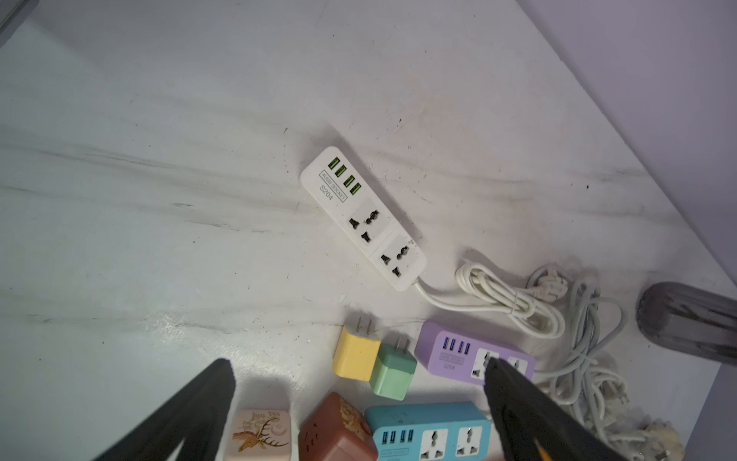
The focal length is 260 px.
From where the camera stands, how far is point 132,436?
0.204 feet

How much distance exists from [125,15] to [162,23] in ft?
0.090

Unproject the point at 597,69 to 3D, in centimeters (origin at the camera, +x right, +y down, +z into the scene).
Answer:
(33.5, -21.1, 37.0)

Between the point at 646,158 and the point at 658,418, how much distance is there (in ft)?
1.449

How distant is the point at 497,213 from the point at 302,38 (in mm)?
303

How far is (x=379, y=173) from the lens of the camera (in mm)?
295

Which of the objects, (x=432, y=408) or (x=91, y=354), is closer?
(x=91, y=354)

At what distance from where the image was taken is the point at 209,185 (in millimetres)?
248

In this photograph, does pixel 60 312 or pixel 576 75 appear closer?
pixel 60 312

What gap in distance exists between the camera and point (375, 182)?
0.294 meters

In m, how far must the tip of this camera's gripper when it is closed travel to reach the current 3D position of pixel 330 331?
0.207

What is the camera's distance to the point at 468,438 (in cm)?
31.7

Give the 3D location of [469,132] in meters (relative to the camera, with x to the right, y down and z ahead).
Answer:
(0.133, -0.111, 0.326)

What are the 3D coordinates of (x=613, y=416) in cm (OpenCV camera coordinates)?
(40.6, 28.9, 41.8)

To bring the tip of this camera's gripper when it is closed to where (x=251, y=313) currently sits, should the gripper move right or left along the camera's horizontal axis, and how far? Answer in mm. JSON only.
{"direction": "left", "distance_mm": 116}

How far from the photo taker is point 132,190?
23.2 centimetres

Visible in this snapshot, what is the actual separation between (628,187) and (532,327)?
0.272 metres

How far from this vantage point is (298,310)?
27.8 centimetres

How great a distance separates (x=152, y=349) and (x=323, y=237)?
0.186 metres

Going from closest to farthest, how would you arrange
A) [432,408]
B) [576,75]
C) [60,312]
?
1. [60,312]
2. [432,408]
3. [576,75]

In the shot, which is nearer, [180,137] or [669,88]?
[180,137]

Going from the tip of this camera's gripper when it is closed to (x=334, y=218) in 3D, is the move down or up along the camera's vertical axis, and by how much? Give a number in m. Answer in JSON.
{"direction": "up", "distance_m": 0.058}

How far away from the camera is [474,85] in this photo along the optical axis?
32.5 cm

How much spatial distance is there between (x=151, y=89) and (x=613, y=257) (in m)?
0.640

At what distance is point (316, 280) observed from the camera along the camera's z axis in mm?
282

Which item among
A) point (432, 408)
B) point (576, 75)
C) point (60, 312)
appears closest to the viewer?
point (60, 312)

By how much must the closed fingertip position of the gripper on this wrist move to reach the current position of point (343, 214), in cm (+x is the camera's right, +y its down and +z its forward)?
(-2.1, -6.1, 16.7)
